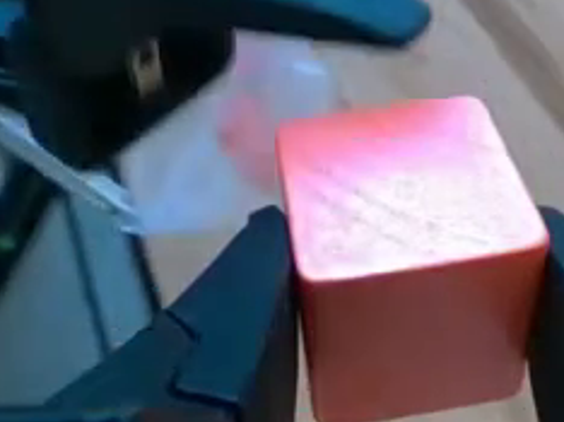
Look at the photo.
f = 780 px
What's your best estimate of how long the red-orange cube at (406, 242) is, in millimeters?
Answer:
41
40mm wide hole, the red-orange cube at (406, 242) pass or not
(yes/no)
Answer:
Yes.
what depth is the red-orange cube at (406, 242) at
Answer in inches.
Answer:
3.5
